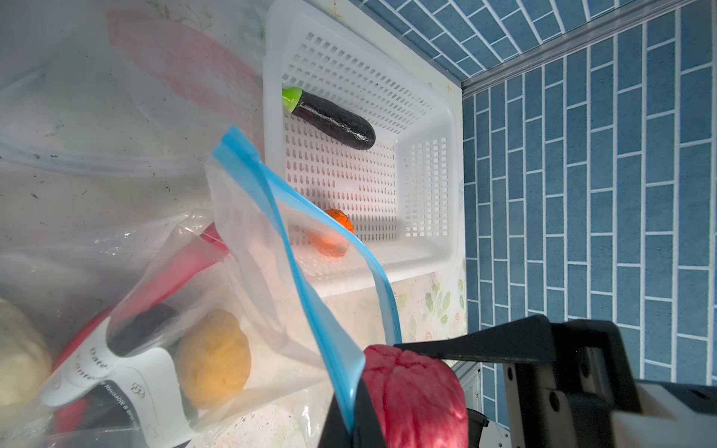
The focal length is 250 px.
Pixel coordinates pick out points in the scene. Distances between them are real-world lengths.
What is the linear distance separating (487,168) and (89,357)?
858mm

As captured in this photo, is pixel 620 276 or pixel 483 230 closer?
pixel 620 276

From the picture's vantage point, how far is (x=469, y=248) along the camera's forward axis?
0.788m

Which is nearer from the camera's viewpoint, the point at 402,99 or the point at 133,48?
the point at 133,48

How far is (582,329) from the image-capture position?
11.3 cm

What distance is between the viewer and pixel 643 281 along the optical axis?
1.728 ft

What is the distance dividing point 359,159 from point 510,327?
0.366 meters

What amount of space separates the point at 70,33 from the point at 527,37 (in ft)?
2.570

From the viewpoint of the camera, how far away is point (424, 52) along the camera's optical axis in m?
0.592

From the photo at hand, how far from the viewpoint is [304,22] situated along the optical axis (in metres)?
0.240

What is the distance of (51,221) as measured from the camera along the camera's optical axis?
0.202m

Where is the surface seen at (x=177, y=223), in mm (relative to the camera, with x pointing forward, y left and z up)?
(258, 176, 20)

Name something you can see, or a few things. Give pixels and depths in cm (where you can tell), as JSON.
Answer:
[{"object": "pink bumpy ball", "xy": [414, 395], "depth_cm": 10.4}, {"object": "light-blue zipper", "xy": [306, 287]}, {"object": "white perforated basket", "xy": [427, 117], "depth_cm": 43.8}, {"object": "black eggplant", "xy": [333, 120], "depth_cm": 35.0}]

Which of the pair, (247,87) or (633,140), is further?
(633,140)

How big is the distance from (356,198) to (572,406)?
0.362m

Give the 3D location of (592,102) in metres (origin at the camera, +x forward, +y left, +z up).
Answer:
(0.565, -0.547, 0.299)

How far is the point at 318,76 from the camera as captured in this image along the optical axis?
306mm

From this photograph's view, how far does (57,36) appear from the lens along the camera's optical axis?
20.5cm
